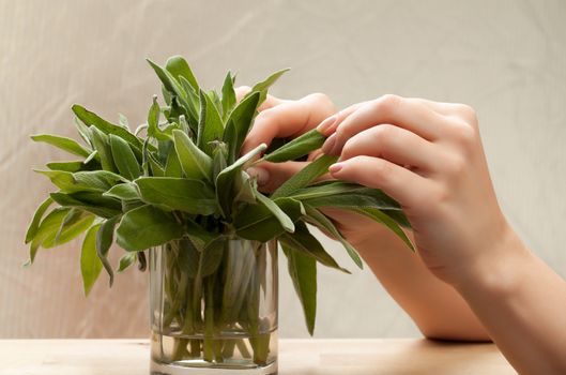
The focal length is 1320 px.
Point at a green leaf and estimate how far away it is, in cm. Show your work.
Position in the image: (345, 196)
Endpoints: (292, 193), (398, 204)
Span in pixels = sqrt((398 - 292)^2 + (204 - 193)^2) = 107 px
Physical span: about 6.4 cm
Depth = focal length * physical span / span in pixels = 1320 * 6.4 / 107 = 79.0 cm
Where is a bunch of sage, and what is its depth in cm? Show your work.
Position in the image: (193, 188)
Endpoints: (39, 171), (398, 207)
Span in pixels = sqrt((398 - 39)^2 + (207 - 171)^2) = 361 px
Physical span: about 21.5 cm
Depth = focal length * physical span / span in pixels = 1320 * 21.5 / 361 = 78.6 cm
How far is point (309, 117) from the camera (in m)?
0.903
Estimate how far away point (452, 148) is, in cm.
81.8
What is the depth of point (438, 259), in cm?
83.4
